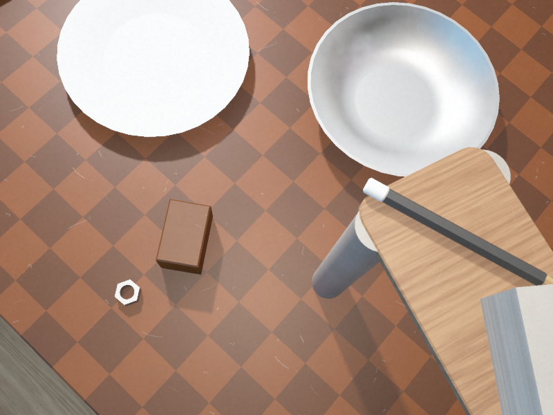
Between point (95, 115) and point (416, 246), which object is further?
point (95, 115)

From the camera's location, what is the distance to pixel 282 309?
499 millimetres

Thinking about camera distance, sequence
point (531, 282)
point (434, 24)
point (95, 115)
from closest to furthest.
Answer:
point (531, 282) → point (95, 115) → point (434, 24)

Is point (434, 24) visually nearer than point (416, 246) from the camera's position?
No

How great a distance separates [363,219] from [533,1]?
439 mm

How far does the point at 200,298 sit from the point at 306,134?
188 mm

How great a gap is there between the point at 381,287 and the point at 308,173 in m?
0.126

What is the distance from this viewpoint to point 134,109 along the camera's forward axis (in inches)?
21.14

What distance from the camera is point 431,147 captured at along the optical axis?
54.3 cm

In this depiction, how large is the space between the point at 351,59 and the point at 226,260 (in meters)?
0.238

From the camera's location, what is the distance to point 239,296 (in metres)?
0.500

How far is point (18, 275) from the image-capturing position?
19.44 inches

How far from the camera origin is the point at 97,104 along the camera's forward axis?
0.529m

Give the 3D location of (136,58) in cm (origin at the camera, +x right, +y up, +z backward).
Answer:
(-13.9, 14.8, -55.7)

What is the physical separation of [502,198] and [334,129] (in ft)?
0.750

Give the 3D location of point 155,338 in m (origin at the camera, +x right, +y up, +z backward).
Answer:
(-0.105, -0.113, -0.486)

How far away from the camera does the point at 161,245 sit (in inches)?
18.56

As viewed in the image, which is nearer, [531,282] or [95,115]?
[531,282]

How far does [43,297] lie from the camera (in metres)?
0.490

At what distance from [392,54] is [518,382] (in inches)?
15.26

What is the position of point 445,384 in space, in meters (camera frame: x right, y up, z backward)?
(0.148, -0.154, -0.489)

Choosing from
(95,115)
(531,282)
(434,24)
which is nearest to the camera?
(531,282)

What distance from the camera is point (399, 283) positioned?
0.307 meters
